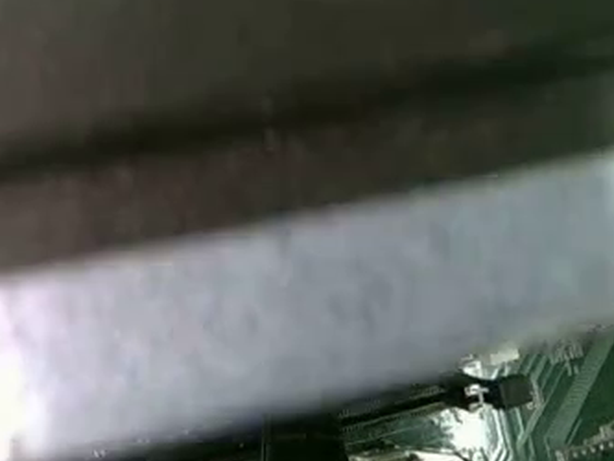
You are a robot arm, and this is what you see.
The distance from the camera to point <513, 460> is 18.6 cm.
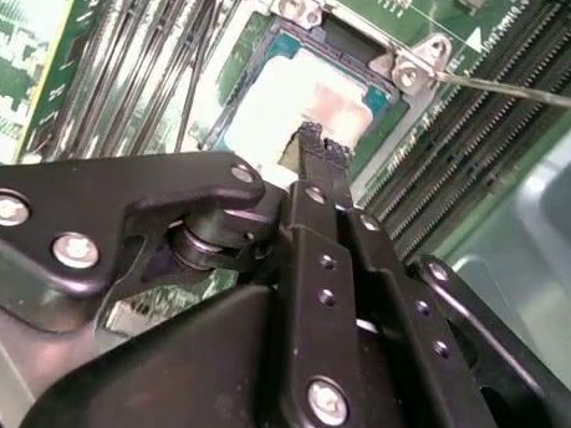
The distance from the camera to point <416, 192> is 19.9 cm.
